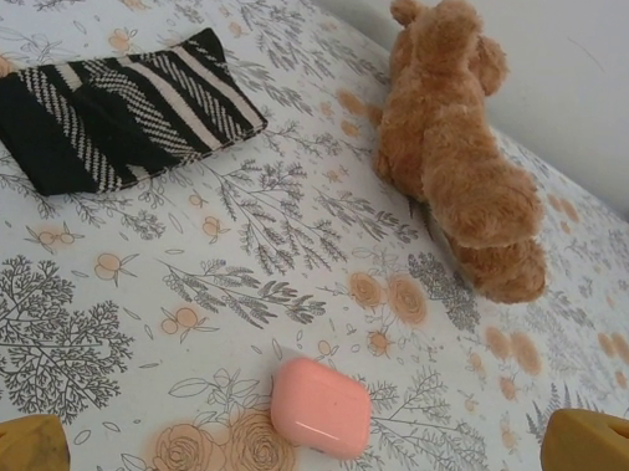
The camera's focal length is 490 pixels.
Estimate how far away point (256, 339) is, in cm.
27.5
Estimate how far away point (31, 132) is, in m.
0.246
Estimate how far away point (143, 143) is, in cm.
27.7
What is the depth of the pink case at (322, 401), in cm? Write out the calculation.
Physical span ~ 4.3 cm
Edge pixels: (307, 447), (333, 369)
Apparent span = sqrt((333 - 307)**2 + (447 - 369)**2) = 82 px
Depth = focal length * physical span / apparent span = 490 * 4.3 / 82 = 25.7 cm
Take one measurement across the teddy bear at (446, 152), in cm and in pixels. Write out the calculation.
Physical span ~ 9.9 cm
Edge pixels: (377, 170), (495, 141)
Apparent span = sqrt((495 - 377)**2 + (170 - 141)**2) = 122 px
